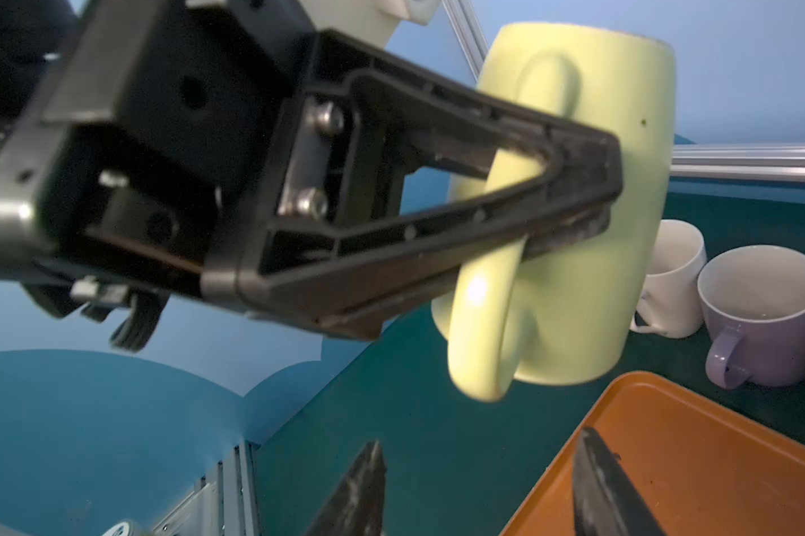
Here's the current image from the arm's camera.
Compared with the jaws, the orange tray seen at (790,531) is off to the right.
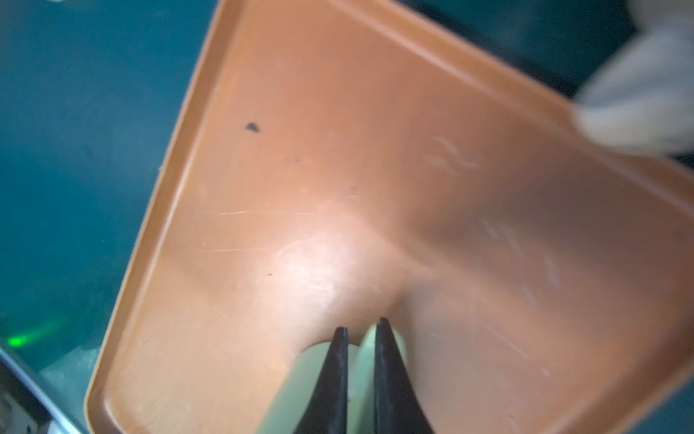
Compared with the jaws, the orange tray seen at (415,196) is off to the right.
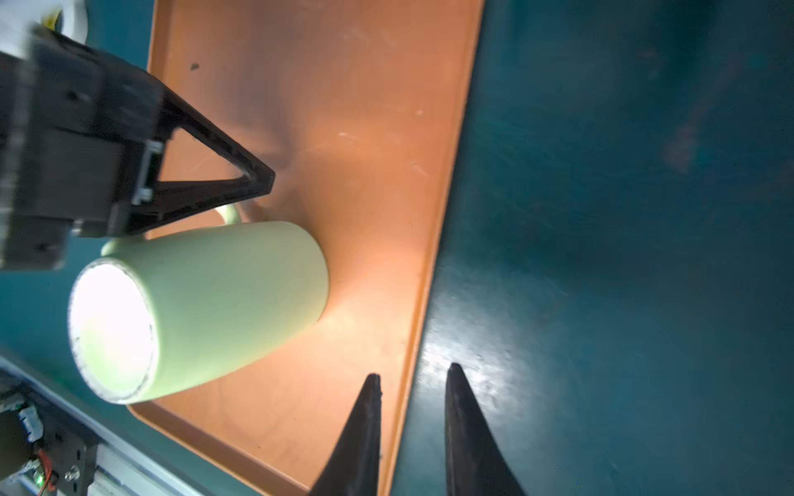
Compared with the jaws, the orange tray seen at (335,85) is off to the left.
